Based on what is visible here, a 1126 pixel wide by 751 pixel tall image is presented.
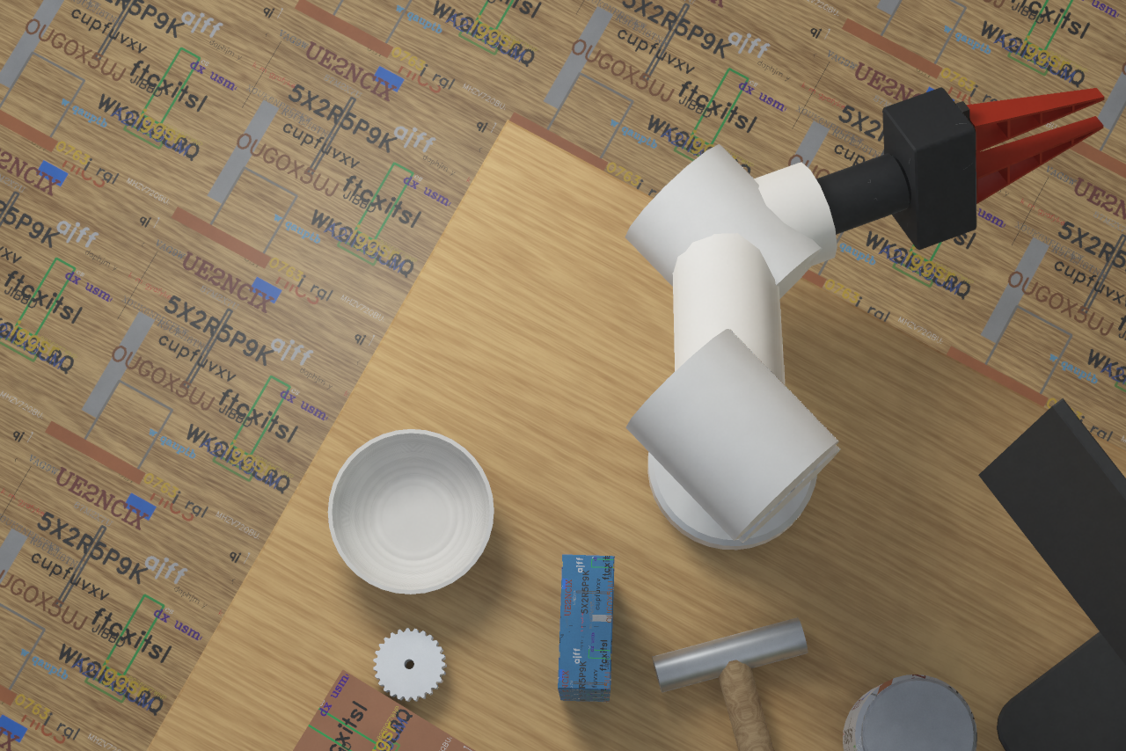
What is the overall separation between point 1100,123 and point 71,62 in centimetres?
118.4

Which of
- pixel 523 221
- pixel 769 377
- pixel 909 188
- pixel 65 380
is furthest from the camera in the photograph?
pixel 65 380

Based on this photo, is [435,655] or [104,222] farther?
[104,222]

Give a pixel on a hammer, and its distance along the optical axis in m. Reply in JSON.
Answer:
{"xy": [734, 674], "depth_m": 1.996}

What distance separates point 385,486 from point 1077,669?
522mm

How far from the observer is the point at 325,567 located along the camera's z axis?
6.683 feet

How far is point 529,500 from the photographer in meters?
2.044

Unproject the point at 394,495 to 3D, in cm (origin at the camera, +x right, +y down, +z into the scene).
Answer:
(-12.4, 8.9, 204.1)

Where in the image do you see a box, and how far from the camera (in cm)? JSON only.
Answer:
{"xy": [586, 628], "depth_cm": 185.9}

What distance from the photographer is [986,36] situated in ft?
9.085

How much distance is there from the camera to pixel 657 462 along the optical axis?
201.2 cm

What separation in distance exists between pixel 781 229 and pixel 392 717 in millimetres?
451

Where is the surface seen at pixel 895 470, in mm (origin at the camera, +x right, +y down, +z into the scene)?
(246, 71, 2044)

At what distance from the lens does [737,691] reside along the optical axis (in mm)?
1994

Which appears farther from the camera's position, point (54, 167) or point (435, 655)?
point (54, 167)

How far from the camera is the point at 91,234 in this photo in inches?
108.11

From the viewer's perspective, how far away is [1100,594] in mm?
1801

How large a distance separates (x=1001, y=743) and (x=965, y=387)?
263mm

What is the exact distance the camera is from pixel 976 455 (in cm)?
204.5
